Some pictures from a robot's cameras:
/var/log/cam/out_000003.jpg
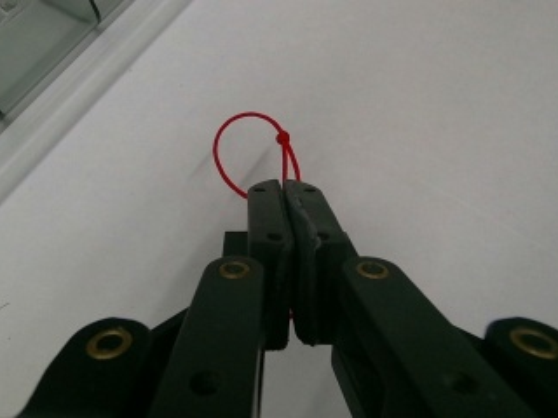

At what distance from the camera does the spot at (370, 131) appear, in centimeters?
15.2 centimeters.

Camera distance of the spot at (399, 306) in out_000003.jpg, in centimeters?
6.6 centimeters.

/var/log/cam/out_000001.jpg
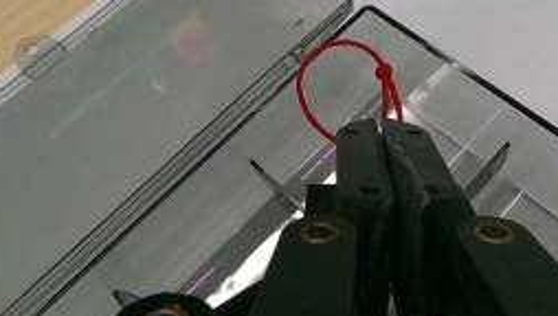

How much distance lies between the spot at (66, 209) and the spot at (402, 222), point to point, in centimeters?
15.7 centimeters.

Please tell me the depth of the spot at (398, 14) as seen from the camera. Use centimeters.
20.5 centimeters.

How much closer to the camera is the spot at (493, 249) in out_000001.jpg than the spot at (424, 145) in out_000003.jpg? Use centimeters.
8.4 centimeters.

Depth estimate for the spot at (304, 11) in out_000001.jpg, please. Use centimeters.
18.2 centimeters.

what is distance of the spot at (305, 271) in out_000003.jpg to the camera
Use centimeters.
8.7 centimeters.

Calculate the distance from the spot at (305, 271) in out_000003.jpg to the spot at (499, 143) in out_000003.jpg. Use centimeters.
10.9 centimeters.

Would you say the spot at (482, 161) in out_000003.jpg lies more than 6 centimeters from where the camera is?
Yes.

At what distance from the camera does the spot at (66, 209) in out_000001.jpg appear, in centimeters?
20.2 centimeters.

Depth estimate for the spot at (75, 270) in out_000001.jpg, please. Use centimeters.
13.9 centimeters.

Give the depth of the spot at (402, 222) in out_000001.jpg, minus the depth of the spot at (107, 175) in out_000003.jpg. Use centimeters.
-5.5 centimeters.

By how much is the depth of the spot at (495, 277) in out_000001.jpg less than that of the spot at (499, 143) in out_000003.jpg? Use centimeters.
9.0 centimeters.

